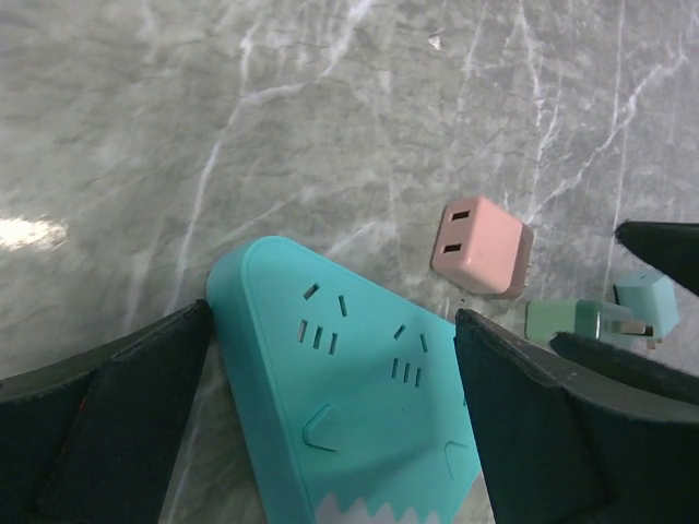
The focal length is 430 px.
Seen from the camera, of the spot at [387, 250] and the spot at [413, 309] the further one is the spot at [387, 250].
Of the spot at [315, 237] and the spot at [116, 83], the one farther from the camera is the spot at [315, 237].
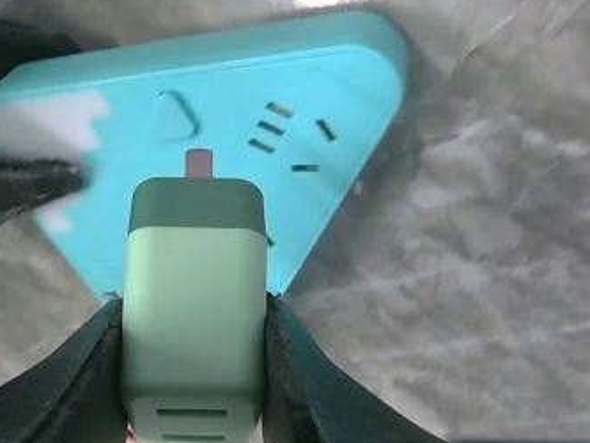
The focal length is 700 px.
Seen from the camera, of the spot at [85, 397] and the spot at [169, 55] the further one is the spot at [169, 55].
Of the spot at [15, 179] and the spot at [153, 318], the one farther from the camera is the spot at [15, 179].
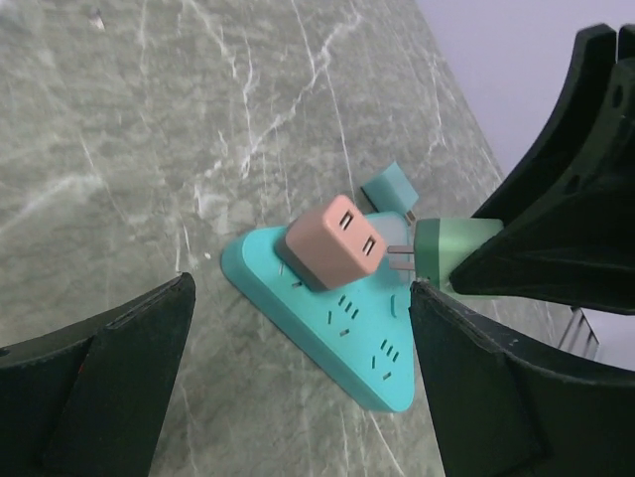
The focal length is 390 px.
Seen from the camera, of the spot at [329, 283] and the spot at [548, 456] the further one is the spot at [329, 283].
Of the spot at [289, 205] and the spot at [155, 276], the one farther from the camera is the spot at [289, 205].
